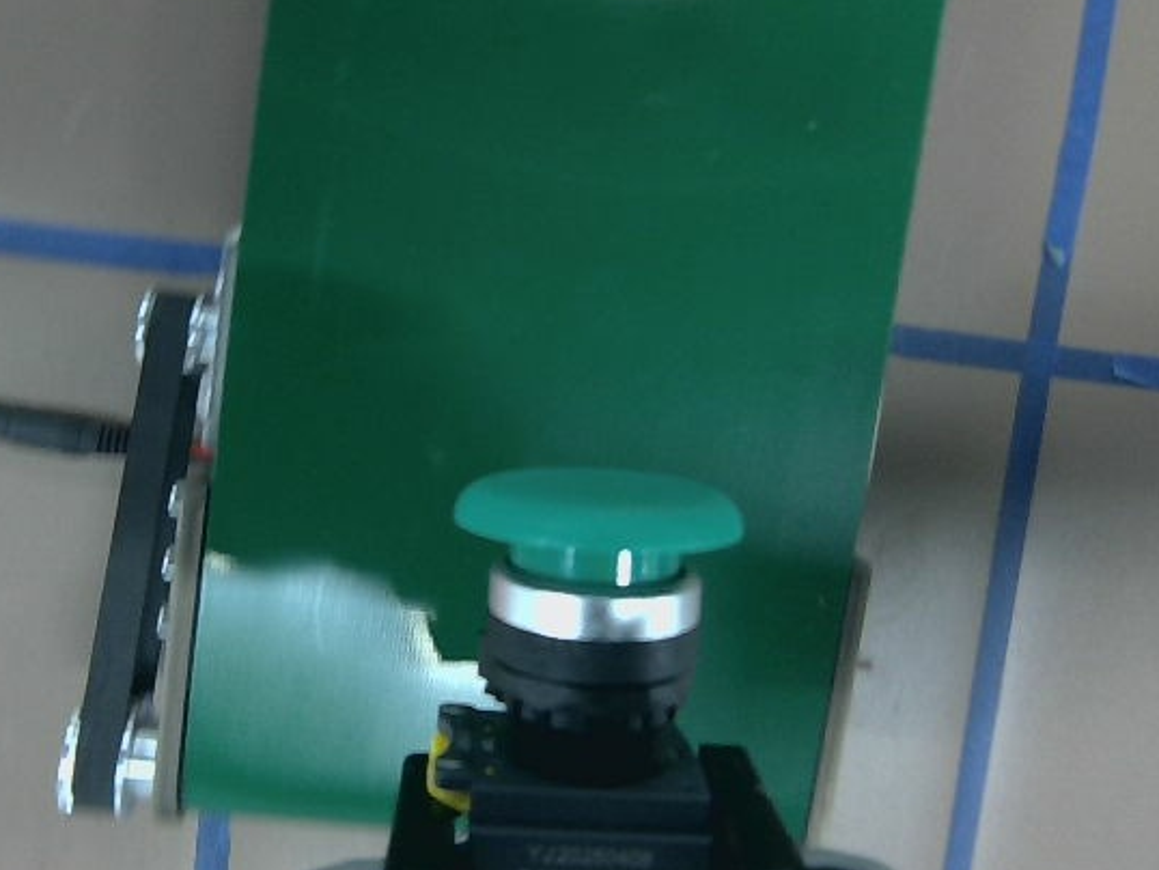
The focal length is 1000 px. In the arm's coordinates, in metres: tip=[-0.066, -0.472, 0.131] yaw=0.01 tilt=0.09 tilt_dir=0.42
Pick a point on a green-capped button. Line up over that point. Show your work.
Green-capped button: pixel (621, 528)
Where the gripper would land: (572, 810)
Offset right in the image ~ 0.005 m
Offset up in the image ~ 0.048 m
Image right, in the arm's axes = (cos(yaw), sin(yaw)) = (cos(0.01), sin(0.01)) = (1.000, 0.010)
Image up, in the arm's axes = (-sin(yaw), cos(yaw)) = (-0.010, 1.000)
Move = offset right * image right + offset up * image up = 0.005 * (1.000, 0.010) + 0.048 * (-0.010, 1.000) = (0.005, 0.048) m
Target = tip + move = (-0.066, -0.472) + (0.005, 0.048) = (-0.061, -0.424) m
Distance to move = sqrt(0.005**2 + 0.048**2) = 0.048 m
Lined up before the move (within 0.02 m)? 0.048 >= 0.02, so no
